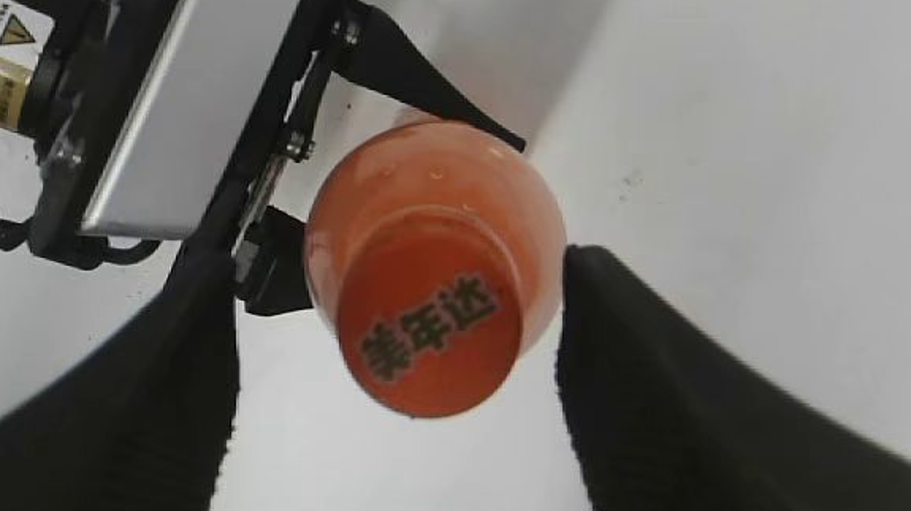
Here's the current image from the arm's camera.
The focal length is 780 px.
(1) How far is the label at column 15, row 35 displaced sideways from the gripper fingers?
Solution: 3.9 inches left
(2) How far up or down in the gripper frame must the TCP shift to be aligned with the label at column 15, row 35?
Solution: 0.6 inches up
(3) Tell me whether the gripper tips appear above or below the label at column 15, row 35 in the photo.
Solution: below
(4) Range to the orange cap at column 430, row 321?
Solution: 4.7 inches
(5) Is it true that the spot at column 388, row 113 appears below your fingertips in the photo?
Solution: no
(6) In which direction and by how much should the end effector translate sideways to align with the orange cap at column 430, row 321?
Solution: 0.2 inches right
